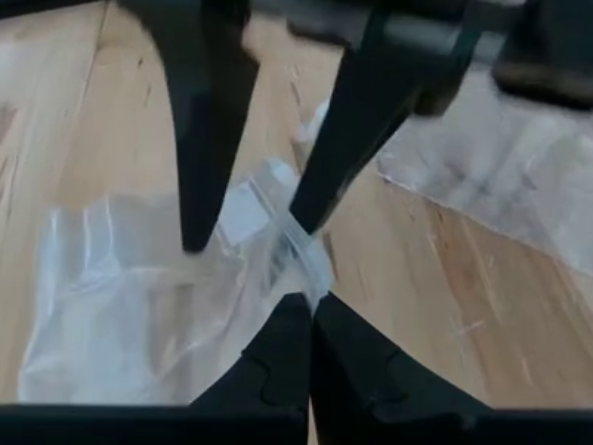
**Question:** Roughly how far is the spot at pixel (586, 321) from the spot at pixel (64, 123) in the actual scene? (in centimetres)
**Answer:** 32.6

**Question:** Ranking the spot at pixel (179, 144) and the spot at pixel (586, 321) by distance from the camera, which comes out farther?
**Answer:** spot at pixel (586, 321)

**Question:** How far is it from the spot at pixel (516, 287) over to the spot at pixel (590, 142)? (in centimetres)
**Answer:** 10.7

**Question:** How far into the scene is the spot at pixel (516, 287), counting from the camera? (in centimetres)
**Answer:** 21.9

